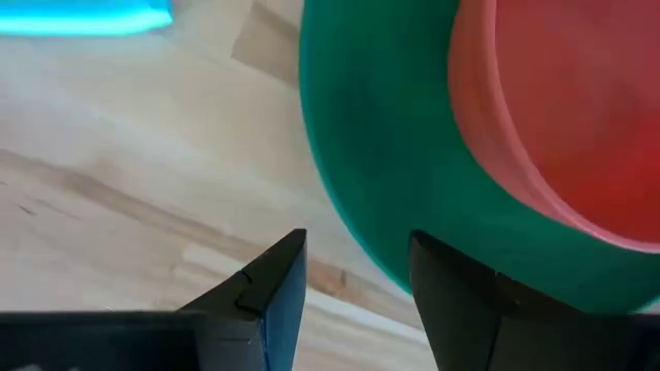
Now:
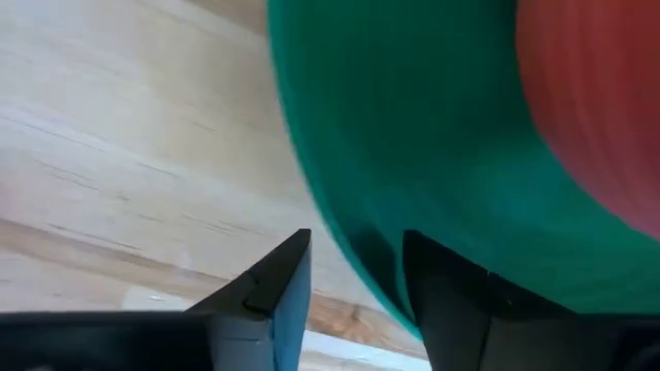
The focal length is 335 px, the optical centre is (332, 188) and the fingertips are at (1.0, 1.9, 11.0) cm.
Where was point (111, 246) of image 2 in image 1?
[179, 214]
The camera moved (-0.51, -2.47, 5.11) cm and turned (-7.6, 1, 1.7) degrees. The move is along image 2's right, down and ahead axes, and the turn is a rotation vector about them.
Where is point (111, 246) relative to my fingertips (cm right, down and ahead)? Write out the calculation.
In image 1: (179, 214)
Lens distortion: small
Corrected for the turn = (179, 214) rotated by (7.6, -1, -1.7) degrees = (172, 174)
Parallax in y = 174 - 246 = -72 px
Pixels from centre = 174 - 188 = -14 px
Depth = (focal length * move down - pixels from centre * move ahead) / parallax = (335 * (-2.47) - (-14) * 5.11) / (-72) = (-827.45 - (-71.54)) / (-72) = -755.91 / (-72) = 10.5 cm
Right of the camera = (x - centre x) * depth / focal length = (111 - 332) * 10.5 / 335 = -6.9 cm
Down from the camera = (y - centre y) * depth / focal length = (246 - 188) * 10.5 / 335 = 1.8 cm
Offset = (right, down, depth) - fingertips = (-6.9, 1.8, 10.5) - (1.0, 1.9, 11.0) = (-7.9, -0.1, -0.5) cm
Between the fingers? no
